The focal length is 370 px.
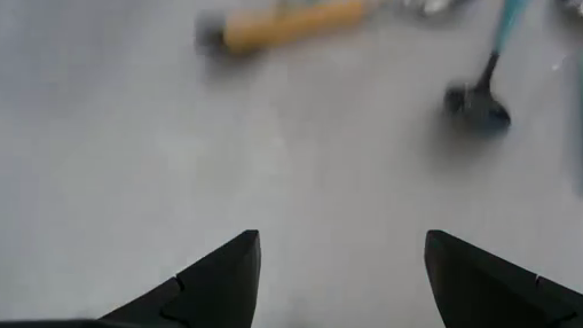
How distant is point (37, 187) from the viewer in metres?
0.22

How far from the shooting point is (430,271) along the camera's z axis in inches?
3.95

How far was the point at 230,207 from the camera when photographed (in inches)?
8.38

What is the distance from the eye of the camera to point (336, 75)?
0.842ft

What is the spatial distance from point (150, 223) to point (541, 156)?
237 millimetres

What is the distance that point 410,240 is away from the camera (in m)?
0.20

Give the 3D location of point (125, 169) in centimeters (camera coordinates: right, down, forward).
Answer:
(-9.9, 0.3, 22.7)

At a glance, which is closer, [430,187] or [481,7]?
[430,187]

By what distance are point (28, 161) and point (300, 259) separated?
0.18 meters

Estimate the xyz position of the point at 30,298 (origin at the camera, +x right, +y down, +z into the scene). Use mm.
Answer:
(-134, 69, 192)

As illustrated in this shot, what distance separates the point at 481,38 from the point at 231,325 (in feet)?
0.90

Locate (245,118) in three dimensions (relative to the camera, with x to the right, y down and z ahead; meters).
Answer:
(-0.029, -0.029, 0.241)

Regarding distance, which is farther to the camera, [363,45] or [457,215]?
[363,45]

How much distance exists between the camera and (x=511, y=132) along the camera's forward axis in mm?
230

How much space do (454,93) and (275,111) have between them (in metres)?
0.12

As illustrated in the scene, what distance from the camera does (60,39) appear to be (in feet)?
0.92

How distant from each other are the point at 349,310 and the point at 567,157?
0.17 m

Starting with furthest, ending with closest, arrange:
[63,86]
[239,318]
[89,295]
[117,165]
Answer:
[63,86]
[117,165]
[89,295]
[239,318]

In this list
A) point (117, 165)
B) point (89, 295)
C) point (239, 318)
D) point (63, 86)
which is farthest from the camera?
point (63, 86)

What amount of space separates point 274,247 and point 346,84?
0.12 m

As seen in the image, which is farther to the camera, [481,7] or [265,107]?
[481,7]

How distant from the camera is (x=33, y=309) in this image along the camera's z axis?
190 mm

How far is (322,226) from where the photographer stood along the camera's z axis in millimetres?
206
